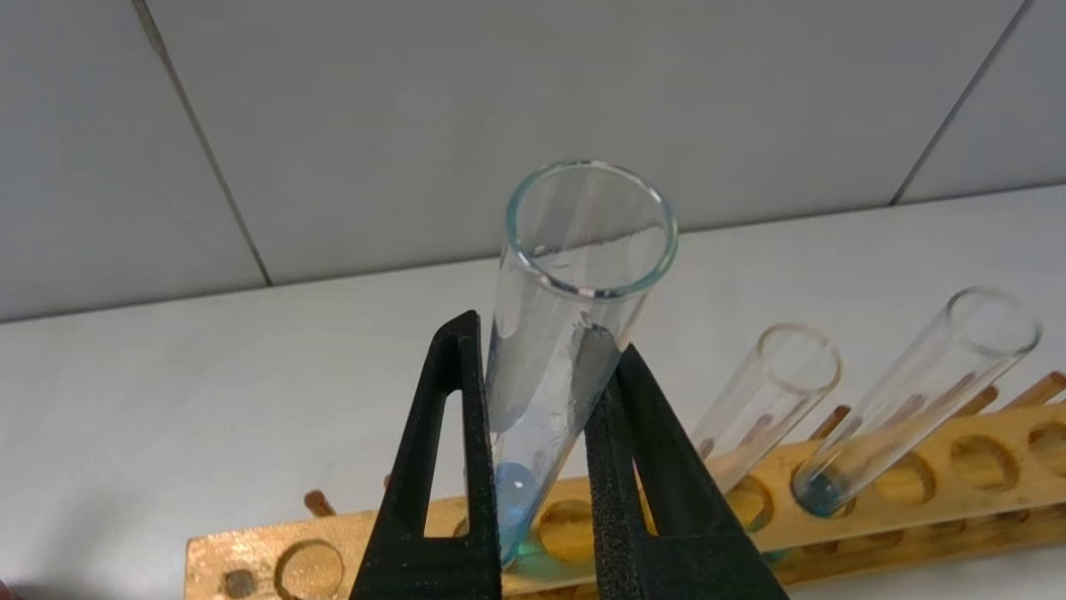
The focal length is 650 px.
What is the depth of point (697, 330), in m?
0.38
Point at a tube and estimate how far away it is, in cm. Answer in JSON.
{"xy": [980, 334], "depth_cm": 14.0}
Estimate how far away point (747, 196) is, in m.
0.40
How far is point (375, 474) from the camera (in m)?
0.33
